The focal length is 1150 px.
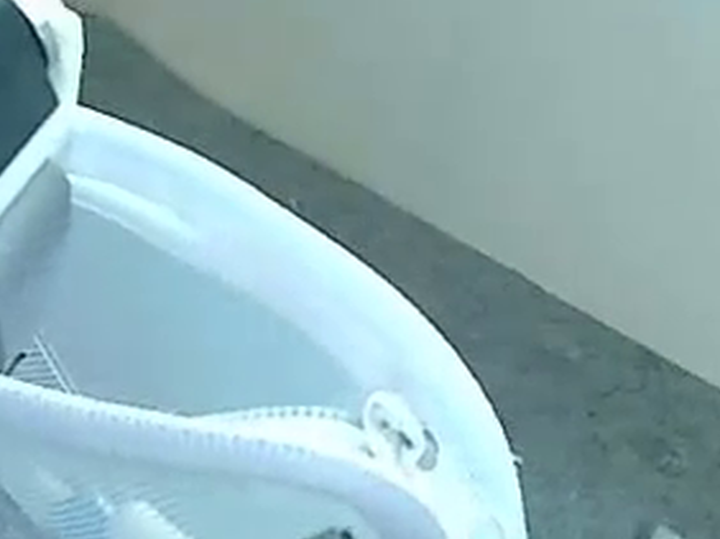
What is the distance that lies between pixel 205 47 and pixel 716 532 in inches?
15.96

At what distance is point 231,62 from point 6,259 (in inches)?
19.70

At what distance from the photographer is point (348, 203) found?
594 mm

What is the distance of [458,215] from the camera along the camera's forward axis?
1.903 feet

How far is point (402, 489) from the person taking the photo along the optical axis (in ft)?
0.490

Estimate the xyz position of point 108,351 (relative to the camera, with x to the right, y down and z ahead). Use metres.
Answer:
(-0.043, 0.014, 0.200)

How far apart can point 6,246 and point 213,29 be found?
0.508 meters

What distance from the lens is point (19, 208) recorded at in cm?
17.5

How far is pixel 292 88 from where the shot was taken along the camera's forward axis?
636 mm

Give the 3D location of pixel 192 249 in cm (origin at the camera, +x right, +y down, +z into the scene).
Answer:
(-2.6, -0.3, 18.0)

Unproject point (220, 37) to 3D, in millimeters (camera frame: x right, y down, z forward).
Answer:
(-77, -130, 664)

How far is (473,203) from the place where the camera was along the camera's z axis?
571 millimetres

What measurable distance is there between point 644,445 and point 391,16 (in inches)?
9.70

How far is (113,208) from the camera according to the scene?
184mm

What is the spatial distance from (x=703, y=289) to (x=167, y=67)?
0.359 metres

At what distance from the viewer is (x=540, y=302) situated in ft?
1.770

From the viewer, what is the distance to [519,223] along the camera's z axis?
21.86 inches

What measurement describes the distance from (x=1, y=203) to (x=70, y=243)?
0.069ft
